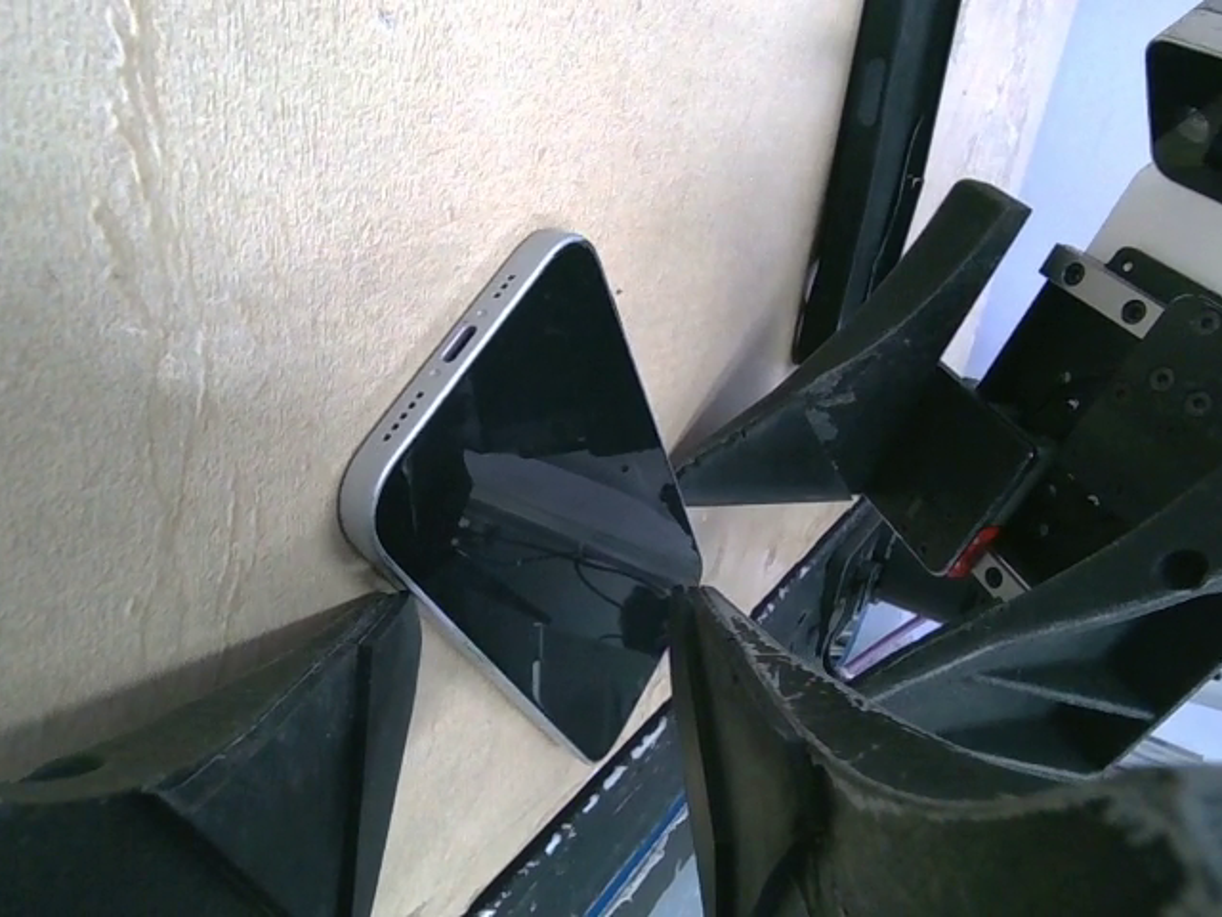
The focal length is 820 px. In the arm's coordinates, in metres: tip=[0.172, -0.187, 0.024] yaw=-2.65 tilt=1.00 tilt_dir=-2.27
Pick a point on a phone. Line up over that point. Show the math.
Phone: at (510, 497)
Going straight down, the gripper lands at: (475, 573)
Gap right in the picture ≈ 0.011 m
Gap up in the picture ≈ 0.011 m
Picture right, in the arm's axes = (cos(yaw), sin(yaw)) = (cos(-2.65), sin(-2.65)) = (-0.882, -0.472)
Picture up, in the arm's axes = (-sin(yaw), cos(yaw)) = (0.472, -0.882)
Move = gap right × picture right + gap up × picture up = 0.011 × (-0.882, -0.472) + 0.011 × (0.472, -0.882) = (-0.005, -0.015) m
Goal = tip + move = (0.172, -0.187) + (-0.005, -0.015) = (0.167, -0.202) m
Length of the move = √((-0.005)² + (-0.015)²) = 0.016 m
Lined up to begin with (within 0.02 m)? 0.016 < 0.02, so yes
